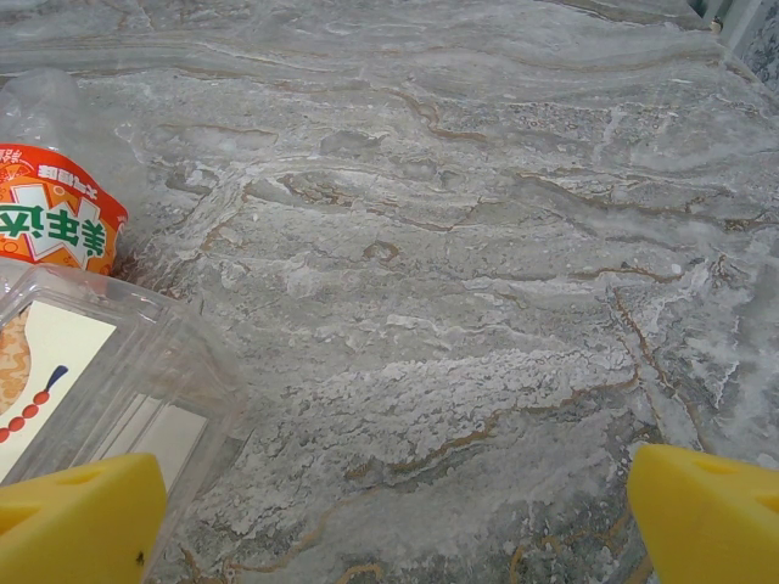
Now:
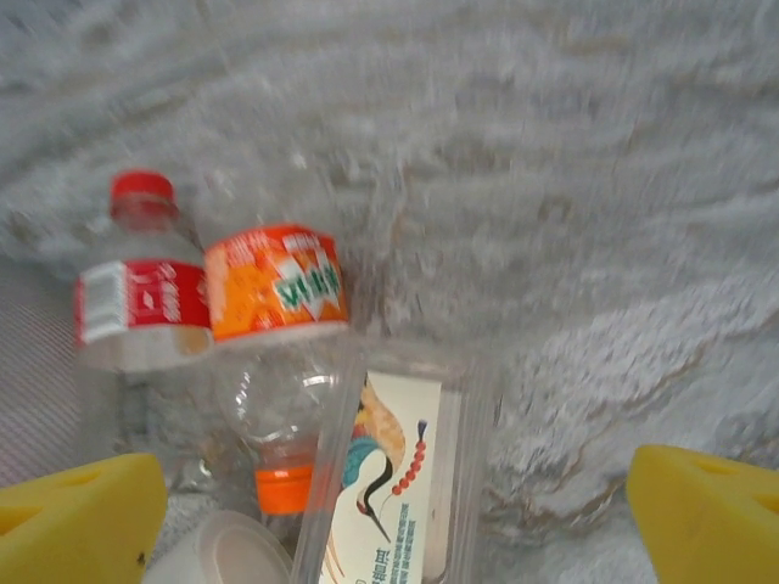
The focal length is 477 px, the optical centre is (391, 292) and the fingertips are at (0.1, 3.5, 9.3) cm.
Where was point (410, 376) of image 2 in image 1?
[84, 312]
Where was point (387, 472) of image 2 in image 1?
out of view
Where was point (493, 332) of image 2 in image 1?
[270, 357]
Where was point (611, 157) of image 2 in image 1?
[448, 221]
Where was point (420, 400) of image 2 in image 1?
[77, 342]
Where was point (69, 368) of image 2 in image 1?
out of view
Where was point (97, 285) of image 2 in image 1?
out of view
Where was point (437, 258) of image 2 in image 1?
[242, 271]
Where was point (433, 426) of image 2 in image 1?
[74, 376]
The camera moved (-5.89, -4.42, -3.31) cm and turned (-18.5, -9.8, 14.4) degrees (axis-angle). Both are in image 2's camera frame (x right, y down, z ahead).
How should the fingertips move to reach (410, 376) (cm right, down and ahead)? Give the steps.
In image 1: (84, 312)
Lens distortion: small
With the camera's turn undone = (84, 312) rotated by (18.5, 9.8, -14.4) degrees = (180, 223)
Disparity in x = 180 − 410 = -230 px
Pixels from centre = 180 − 391 = -211 px
Depth = (focal length × move right − pixels from centre × move ahead) ÷ disparity = (477 × (-5.89) − (-211) × (-3.31)) ÷ (-230) = (-2809.53 − 698.41) ÷ (-230) = -3507.94 ÷ (-230) = 15.3 cm
Right of the camera = (x − centre x) × depth ÷ focal length = (410 − 391) × 15.3 ÷ 477 = 0.6 cm
Down from the camera = (y − centre y) × depth ÷ focal length = (376 − 292) × 15.3 ÷ 477 = 2.7 cm
Offset = (right, down, depth) − fingertips = (0.6, 2.7, 15.3) − (0.1, 3.5, 9.3) = (0.5, -0.8, 6.0) cm
If I closed now, would that point be between the fingertips? no
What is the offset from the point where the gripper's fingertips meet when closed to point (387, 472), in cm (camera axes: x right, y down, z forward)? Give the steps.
In image 1: out of view, so can't triangulate
Estimated depth ≈ 14.8 cm
Right of the camera = (x − centre x) × depth ÷ focal length = (387 − 391) × 14.8 ÷ 477 = -0.1 cm
Down from the camera = (y − centre y) × depth ÷ focal length = (472 − 292) × 14.8 ÷ 477 = 5.6 cm
Offset = (right, down, depth) − fingertips = (-0.1, 5.6, 14.8) − (0.1, 3.5, 9.3) = (-0.2, 2.1, 5.5) cm
If I closed now, would that point be between the fingertips? no
